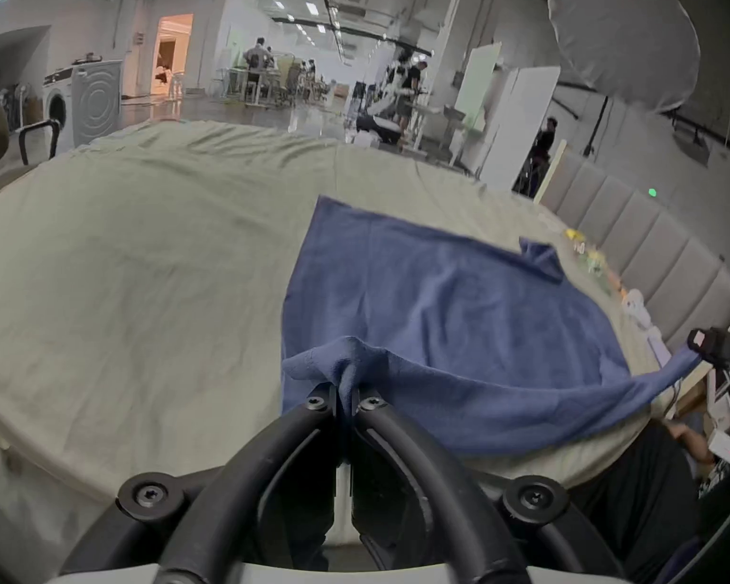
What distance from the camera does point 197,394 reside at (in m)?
0.150

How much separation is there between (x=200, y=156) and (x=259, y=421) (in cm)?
53.1

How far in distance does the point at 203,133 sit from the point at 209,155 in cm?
25.3

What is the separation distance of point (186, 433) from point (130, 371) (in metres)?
0.068

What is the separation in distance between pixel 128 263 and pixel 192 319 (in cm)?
12.7

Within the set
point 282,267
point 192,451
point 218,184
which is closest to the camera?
point 192,451

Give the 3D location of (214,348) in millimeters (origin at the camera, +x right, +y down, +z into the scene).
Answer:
(-109, 44, 175)

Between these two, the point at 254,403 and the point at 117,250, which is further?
the point at 117,250

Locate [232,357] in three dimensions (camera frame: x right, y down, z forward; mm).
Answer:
(-94, 49, 175)

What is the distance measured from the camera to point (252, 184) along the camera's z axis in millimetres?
355

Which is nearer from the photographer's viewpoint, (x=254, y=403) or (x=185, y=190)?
(x=254, y=403)

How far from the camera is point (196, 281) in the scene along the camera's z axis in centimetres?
21.3

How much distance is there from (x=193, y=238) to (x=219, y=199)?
94 mm

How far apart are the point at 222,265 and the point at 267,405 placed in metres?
0.143

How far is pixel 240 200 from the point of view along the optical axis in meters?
0.319

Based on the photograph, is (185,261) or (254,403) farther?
(185,261)

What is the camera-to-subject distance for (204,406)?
5.77 inches

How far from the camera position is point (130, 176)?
14.34 inches

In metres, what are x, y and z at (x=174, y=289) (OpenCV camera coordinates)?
(-0.170, 0.001, 0.202)

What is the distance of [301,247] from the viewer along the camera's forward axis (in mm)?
269

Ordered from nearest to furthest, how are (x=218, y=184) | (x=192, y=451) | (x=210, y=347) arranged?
(x=192, y=451) → (x=210, y=347) → (x=218, y=184)

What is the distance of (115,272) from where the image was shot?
0.200 meters

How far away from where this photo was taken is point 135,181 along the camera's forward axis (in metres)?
0.347
